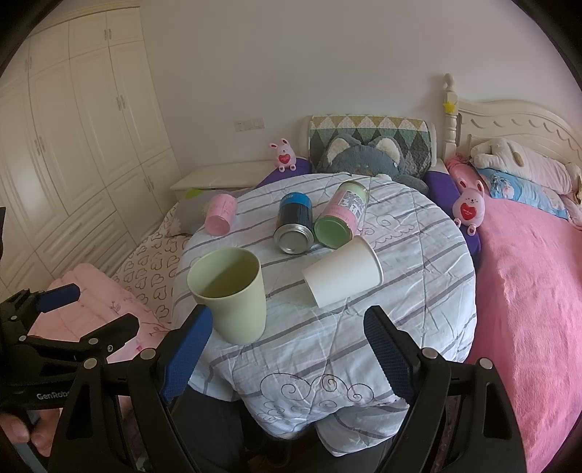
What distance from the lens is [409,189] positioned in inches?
19.59

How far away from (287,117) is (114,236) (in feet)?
5.460

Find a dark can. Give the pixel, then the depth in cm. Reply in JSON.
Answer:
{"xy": [294, 226], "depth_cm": 34.9}

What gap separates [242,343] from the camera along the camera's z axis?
0.854 ft

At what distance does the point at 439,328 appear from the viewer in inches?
8.77

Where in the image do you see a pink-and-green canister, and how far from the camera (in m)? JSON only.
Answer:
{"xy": [340, 217], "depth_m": 0.338}

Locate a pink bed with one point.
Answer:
[527, 291]

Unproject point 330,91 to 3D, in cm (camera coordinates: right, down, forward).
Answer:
(25.7, -94.3, 107.7)

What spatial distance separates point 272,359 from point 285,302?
8.8 cm

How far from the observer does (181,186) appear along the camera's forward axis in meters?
1.596

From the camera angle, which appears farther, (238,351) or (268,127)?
(268,127)

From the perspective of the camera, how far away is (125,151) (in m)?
1.417

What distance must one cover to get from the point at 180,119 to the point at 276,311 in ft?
6.752

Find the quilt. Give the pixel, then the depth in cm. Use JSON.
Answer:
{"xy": [418, 291], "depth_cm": 27.1}

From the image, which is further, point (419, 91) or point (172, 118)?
point (172, 118)

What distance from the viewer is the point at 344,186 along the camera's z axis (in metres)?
0.408

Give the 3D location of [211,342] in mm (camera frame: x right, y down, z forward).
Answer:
(-102, 125, 273)

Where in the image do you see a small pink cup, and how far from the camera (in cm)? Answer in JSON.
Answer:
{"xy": [218, 213], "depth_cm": 43.3}

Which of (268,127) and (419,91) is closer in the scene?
(419,91)

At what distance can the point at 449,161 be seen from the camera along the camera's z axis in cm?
94.9

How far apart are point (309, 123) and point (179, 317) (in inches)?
47.95

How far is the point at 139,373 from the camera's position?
59 mm
